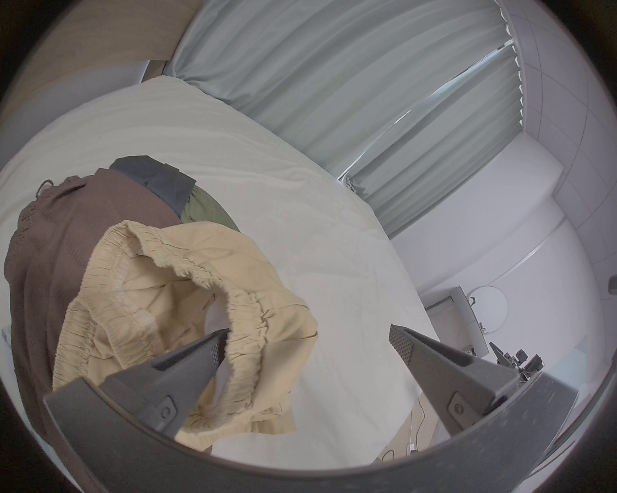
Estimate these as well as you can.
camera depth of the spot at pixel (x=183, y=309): 14 cm.
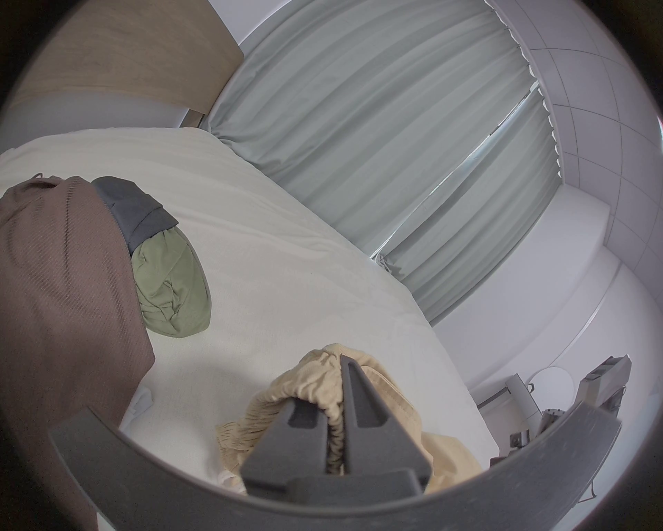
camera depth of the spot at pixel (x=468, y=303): 173 cm.
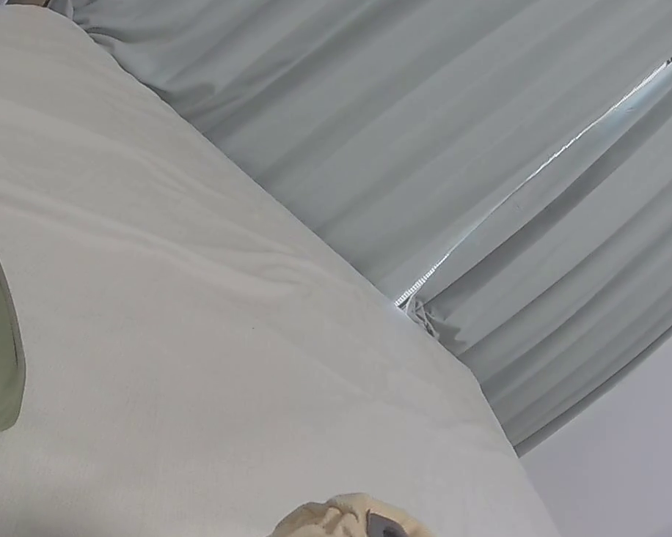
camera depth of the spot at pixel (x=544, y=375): 165 cm.
